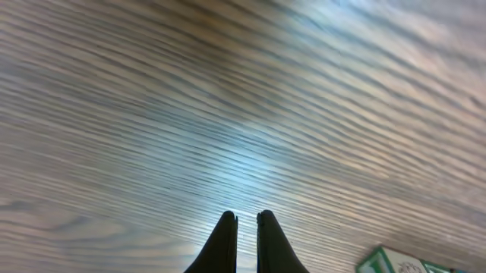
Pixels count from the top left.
Q: how to center the jaws on the green-edged pale block seen at (x=389, y=262)? left or right, up or down, how much
Report lengths in centimeters. Return JSON. Use signs: + is right and up.
A: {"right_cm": 9, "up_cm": -7}
Q: Advance the TCP 7 centimeters along its approach direction: would it remain short of the green-edged pale block seen at (x=389, y=262)? Return JSON.
A: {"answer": false}
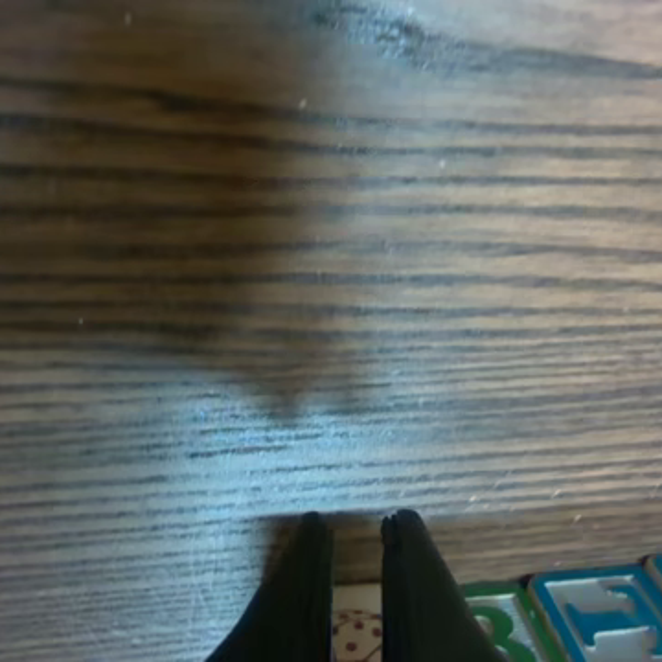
Q: how to center the jaws on the green-lettered block seen at (x=499, y=631)? left or right, up or down, how much
Report lengths in centimeters. Return JSON. Use signs: + is right and up.
A: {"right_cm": 3, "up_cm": -4}
